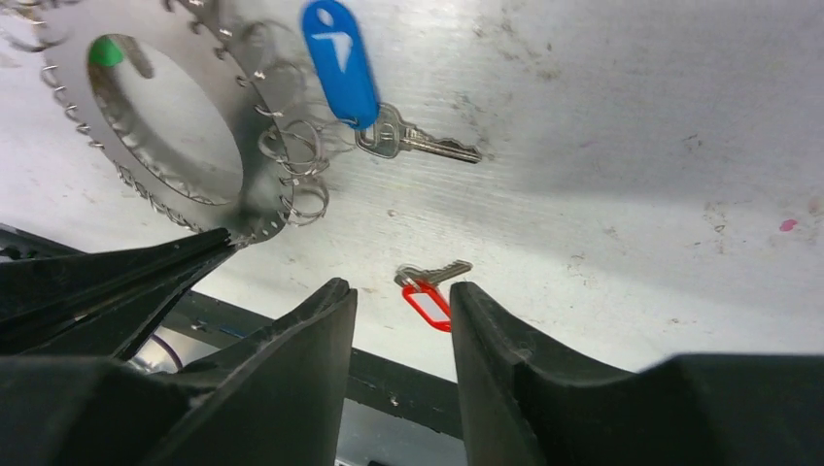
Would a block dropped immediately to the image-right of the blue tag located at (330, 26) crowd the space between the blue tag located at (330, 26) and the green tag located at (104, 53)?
No

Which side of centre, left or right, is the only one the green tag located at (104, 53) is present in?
Left

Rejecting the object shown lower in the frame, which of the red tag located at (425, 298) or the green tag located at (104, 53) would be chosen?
The green tag

